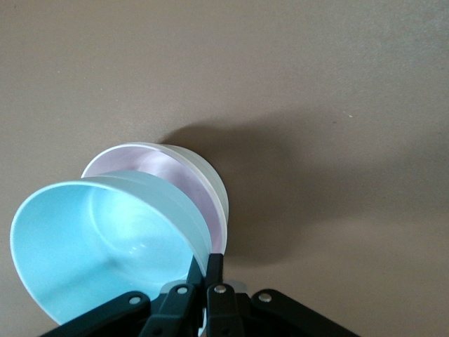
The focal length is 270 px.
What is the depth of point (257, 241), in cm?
22.8
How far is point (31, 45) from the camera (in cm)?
24.4
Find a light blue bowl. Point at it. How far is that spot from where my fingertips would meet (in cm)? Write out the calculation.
Where the fingertips would meet: at (208, 268), depth ≈ 16.4 cm
Light blue bowl: at (94, 239), depth ≈ 18.4 cm
Forward = object depth - fingertip depth = 18.4 - 16.4 = 2.0 cm
Right of the fingertips ≈ -7.9 cm
Down from the fingertips ≈ -1.2 cm
Distance = sqrt(forward^2 + right^2 + down^2) = sqrt(2.0^2 + (-7.9)^2 + (-1.2)^2) = 8.2 cm
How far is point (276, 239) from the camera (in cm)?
22.3
